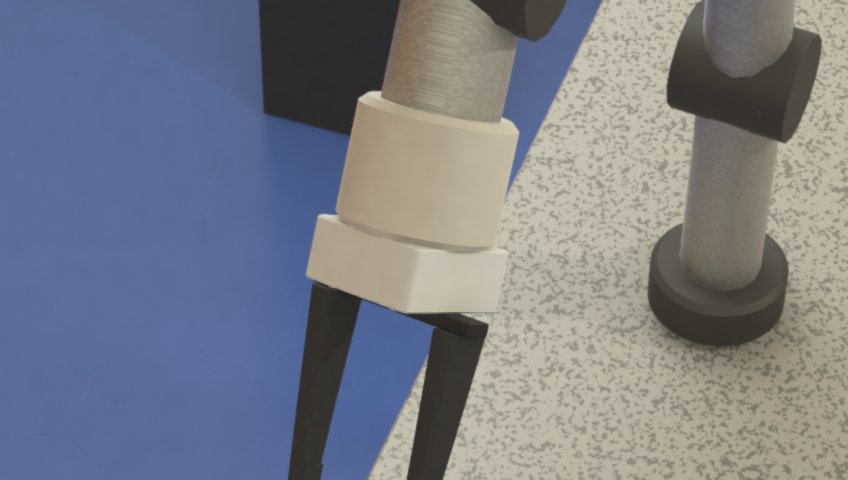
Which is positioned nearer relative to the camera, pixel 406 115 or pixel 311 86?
pixel 406 115

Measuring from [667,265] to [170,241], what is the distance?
1.25 meters

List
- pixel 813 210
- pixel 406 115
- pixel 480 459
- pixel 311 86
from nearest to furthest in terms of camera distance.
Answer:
pixel 406 115 → pixel 480 459 → pixel 813 210 → pixel 311 86

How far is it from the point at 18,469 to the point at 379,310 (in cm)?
41.1

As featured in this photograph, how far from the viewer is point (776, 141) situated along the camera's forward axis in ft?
5.17

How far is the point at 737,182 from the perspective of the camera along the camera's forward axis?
1579mm

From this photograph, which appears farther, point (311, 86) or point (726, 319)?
point (311, 86)

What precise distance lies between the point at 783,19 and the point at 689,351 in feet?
0.84

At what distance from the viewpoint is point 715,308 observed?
163.6 cm

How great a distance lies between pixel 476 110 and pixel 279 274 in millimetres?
1755

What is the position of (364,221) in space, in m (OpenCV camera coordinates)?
(-0.024, -0.007, 1.067)

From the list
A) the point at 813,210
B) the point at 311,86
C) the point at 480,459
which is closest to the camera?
the point at 480,459

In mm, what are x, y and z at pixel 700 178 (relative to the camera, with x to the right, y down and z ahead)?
(164, -36, 1592)

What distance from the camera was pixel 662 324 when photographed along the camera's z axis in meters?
1.67

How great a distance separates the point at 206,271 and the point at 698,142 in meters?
1.30

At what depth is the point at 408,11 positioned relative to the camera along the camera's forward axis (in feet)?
3.50

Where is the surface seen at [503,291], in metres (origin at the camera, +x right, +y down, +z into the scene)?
(0.050, 0.032, 1.692)

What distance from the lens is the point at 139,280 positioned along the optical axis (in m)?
2.80

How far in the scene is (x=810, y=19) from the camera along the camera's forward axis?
1878mm

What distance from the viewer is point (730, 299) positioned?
5.382ft

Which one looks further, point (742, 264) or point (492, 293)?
point (742, 264)

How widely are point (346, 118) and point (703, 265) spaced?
4.374 feet

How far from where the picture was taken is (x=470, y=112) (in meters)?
1.06
